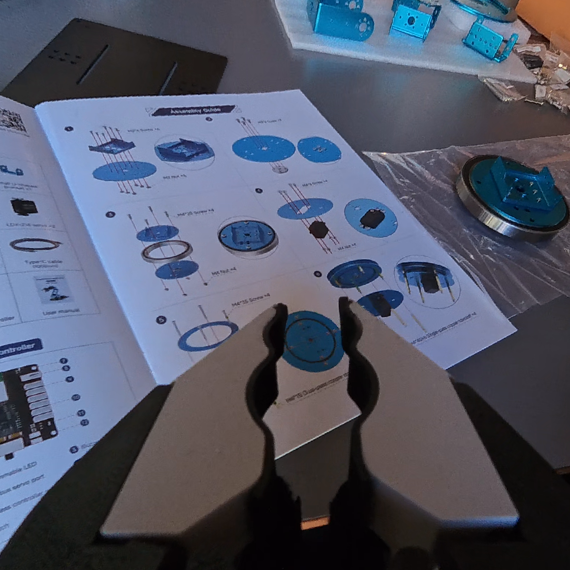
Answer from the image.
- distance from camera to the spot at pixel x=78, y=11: 41 cm.
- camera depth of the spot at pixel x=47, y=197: 25 cm.
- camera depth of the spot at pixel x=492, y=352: 23 cm.
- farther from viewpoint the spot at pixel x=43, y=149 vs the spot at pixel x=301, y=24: The spot at pixel x=301, y=24.
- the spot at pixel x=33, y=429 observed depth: 15 cm.
